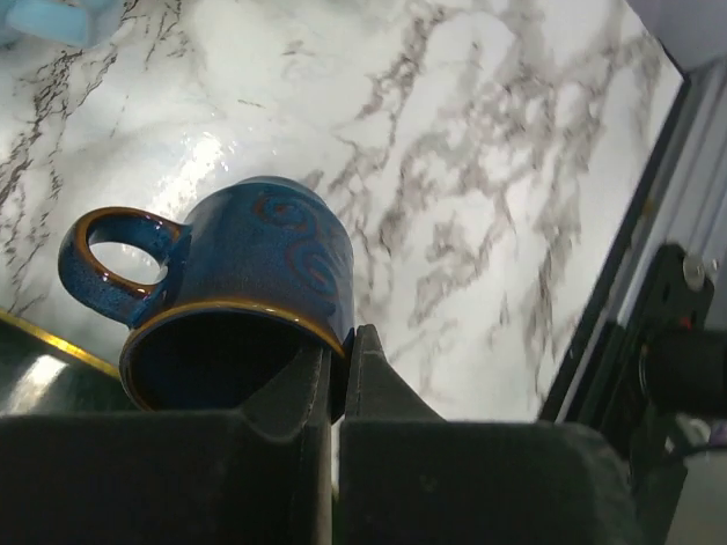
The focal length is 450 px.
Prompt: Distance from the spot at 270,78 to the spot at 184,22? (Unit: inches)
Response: 1.8in.

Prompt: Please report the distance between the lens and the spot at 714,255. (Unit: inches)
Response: 15.5in.

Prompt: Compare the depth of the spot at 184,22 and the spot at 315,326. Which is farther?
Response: The spot at 184,22.

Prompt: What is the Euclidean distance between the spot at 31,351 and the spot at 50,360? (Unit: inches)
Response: 0.3in.

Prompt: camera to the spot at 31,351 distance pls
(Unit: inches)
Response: 7.2in.

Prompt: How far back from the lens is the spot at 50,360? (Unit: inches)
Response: 7.3in.

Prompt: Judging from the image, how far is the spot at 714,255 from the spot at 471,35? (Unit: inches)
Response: 11.6in.

